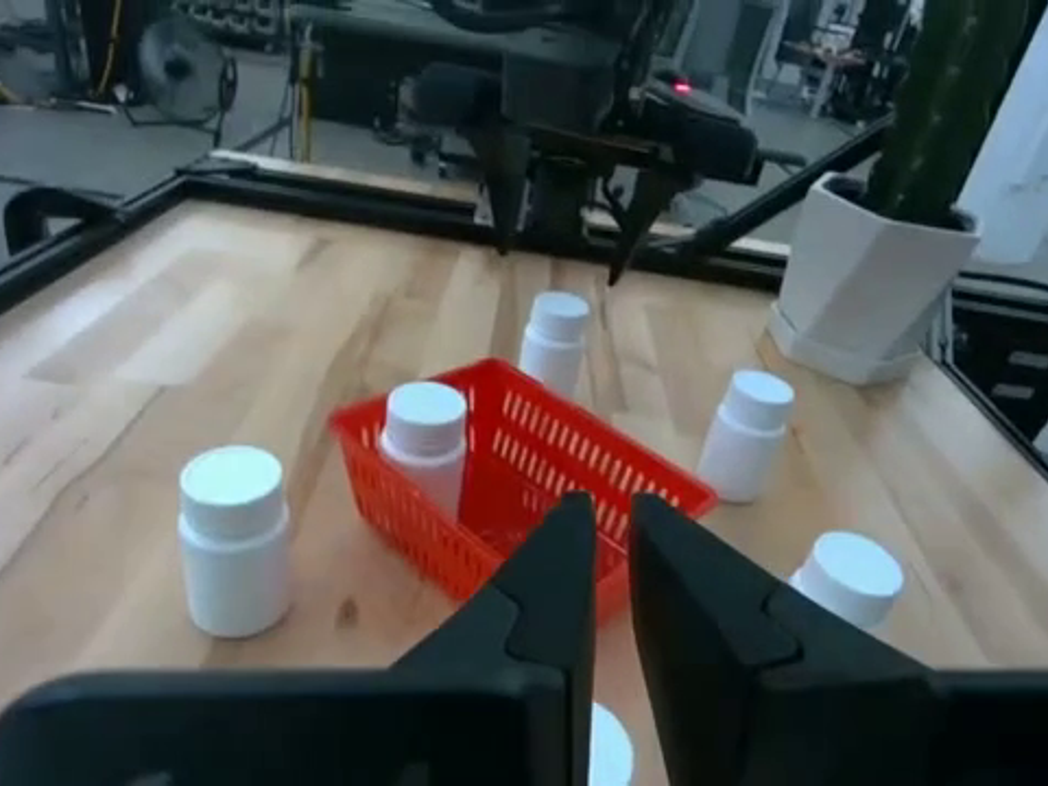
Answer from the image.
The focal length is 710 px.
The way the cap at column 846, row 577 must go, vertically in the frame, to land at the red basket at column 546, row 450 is up.
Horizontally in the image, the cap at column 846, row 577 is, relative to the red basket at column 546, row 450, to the right.
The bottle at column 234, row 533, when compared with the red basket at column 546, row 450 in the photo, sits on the left.
